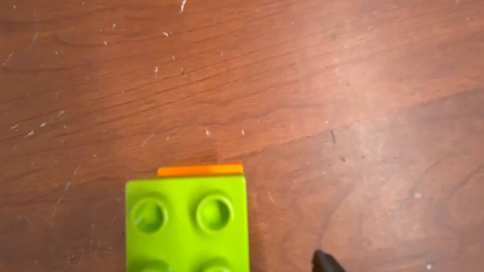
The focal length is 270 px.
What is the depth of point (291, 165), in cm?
13.8
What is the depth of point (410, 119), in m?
0.139
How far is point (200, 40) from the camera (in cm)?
14.1
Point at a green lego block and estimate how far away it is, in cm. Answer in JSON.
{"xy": [188, 269], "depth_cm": 6.8}
